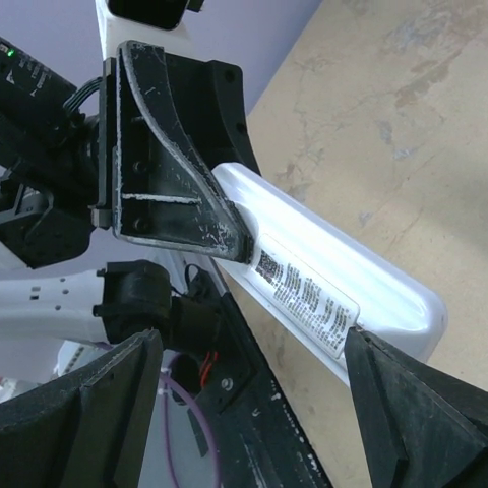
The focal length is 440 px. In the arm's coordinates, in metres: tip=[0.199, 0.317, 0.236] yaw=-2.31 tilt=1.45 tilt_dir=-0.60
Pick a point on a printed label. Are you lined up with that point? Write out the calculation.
Printed label: at (321, 310)
Where the gripper would land if lowered straight down: (316, 349)
Gap right in the image ≈ 0.009 m
Gap up in the image ≈ 0.011 m
Image right, in the arm's axes = (cos(yaw), sin(yaw)) = (cos(-2.31), sin(-2.31)) = (-0.674, -0.739)
Image up, in the arm's axes = (-sin(yaw), cos(yaw)) = (0.739, -0.674)
Move = gap right × image right + gap up × image up = 0.009 × (-0.674, -0.739) + 0.011 × (0.739, -0.674) = (0.002, -0.014) m
Target = tip + move = (0.199, 0.317) + (0.002, -0.014) = (0.201, 0.303) m
Distance to move = √(0.002² + (-0.014)²) = 0.014 m
Lined up (within 0.02 m)? 0.014 < 0.02, so yes
